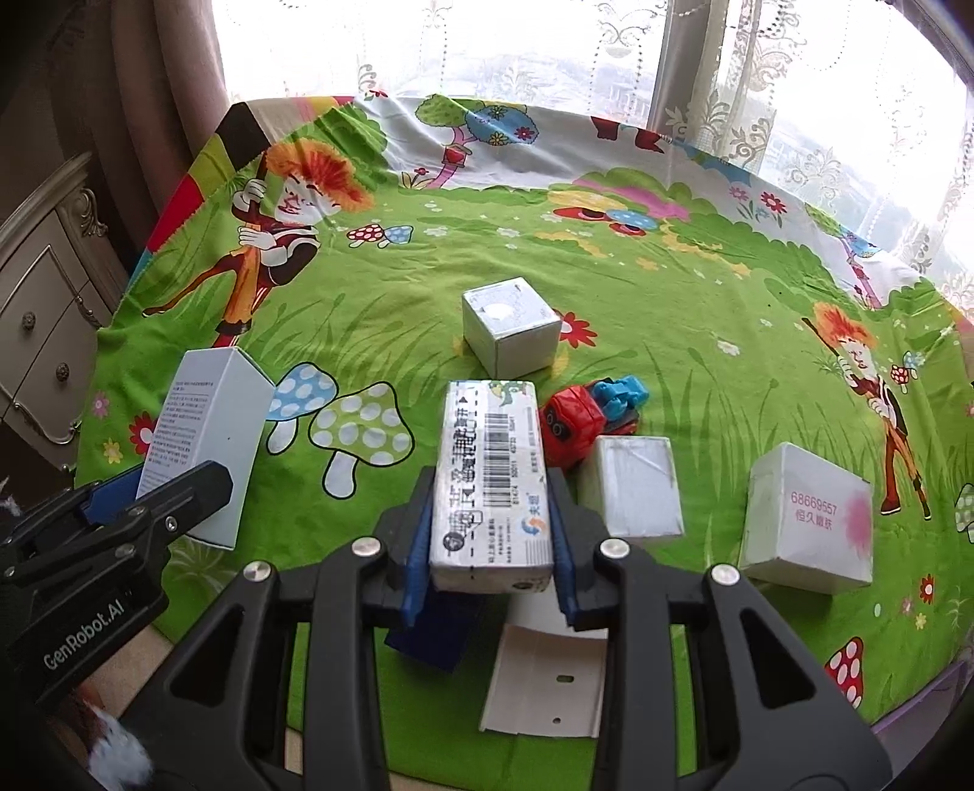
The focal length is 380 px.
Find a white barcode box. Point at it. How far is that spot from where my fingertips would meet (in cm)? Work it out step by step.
Where the fingertips would meet: pixel (496, 481), depth ≈ 12.9 cm
White barcode box: pixel (492, 528), depth ≈ 9.2 cm
Ahead = object depth - fingertip depth = 9.2 - 12.9 = -3.7 cm
Right of the fingertips ≈ -0.1 cm
Down from the fingertips ≈ 0.3 cm
Straight-line distance = √(ahead² + right² + down²) = √((-3.7)² + (-0.1)² + 0.3²) = 3.7 cm
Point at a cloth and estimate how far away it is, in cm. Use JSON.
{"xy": [685, 273], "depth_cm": 29.4}
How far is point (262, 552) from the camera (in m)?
0.141
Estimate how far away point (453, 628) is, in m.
0.110
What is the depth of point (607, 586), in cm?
6.9
